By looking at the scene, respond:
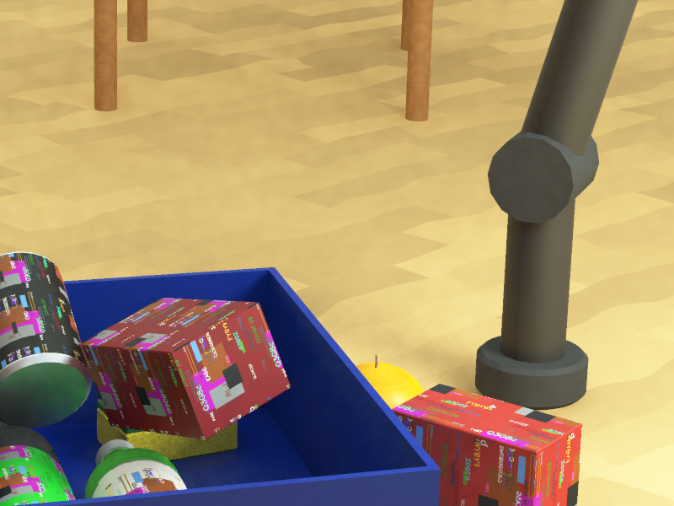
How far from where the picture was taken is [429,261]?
211.5 centimetres

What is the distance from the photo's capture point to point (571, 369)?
69.15 inches

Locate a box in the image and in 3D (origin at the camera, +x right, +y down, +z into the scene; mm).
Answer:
[185, 366], at (-98, 74, 1401)

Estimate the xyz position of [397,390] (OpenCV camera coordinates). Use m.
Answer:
(0.045, 0.103, 1.610)

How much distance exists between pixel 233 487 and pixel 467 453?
24.5cm

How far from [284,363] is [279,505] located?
35.9cm

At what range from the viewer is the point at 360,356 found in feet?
6.110

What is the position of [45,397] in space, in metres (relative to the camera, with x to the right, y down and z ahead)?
(-0.202, 0.100, 1.496)

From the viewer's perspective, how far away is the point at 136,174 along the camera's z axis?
237.1 cm

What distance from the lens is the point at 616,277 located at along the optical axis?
6.834 feet

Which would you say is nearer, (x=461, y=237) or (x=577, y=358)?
(x=577, y=358)

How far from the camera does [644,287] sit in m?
2.059

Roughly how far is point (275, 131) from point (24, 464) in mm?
1169

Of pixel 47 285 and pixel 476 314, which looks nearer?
pixel 47 285

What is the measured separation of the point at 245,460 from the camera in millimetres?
1638

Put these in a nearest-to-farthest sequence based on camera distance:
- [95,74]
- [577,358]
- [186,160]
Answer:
[577,358] < [186,160] < [95,74]

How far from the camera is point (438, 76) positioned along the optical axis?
9.342 ft

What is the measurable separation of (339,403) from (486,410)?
0.105 meters
